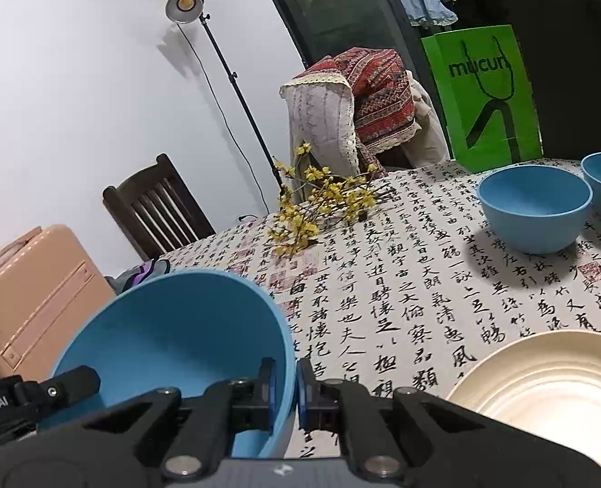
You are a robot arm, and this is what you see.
Q: How much farther from the viewer is the point at [284, 43] than the point at [83, 302]? Measure in millimetres.
A: 1176
Q: Work out how far the point at [464, 346] is from the camera's viewpoint. Measure in millimetres.
A: 276
Q: does the point at [214, 88] exceed 1300 mm in distance from the camera
A: yep
Q: Say how far the point at [530, 81] is from the point at [214, 88]. Measure in millimetres.
A: 1565
Q: In the actual world, the point at [284, 43] is how far from the point at [266, 19]? Measure in millimetres.
A: 183
Q: Could you work out the distance between the point at [117, 41] and the point at [464, 346]? Measure in millimetres.
A: 1616
Q: Given the point at [117, 41] and the point at [266, 19], return the one farther from the camera.
A: point at [266, 19]
Q: Tell me the distance from the viewpoint to the point at [530, 81]. Measure in millimetres.
A: 477
